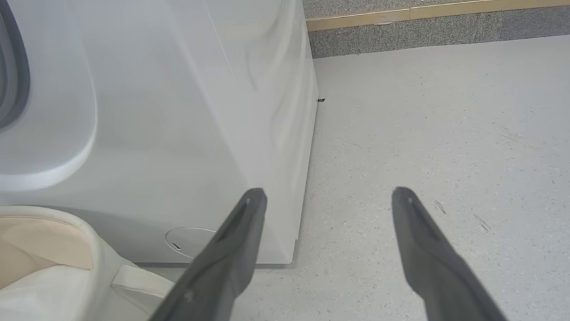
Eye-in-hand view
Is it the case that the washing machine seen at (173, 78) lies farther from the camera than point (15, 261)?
nope
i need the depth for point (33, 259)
49.8 centimeters
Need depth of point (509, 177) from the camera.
52.7 centimeters
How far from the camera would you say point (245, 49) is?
33.7 centimeters
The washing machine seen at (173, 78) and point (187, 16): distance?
4.7 centimeters
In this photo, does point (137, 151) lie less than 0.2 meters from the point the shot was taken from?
nope
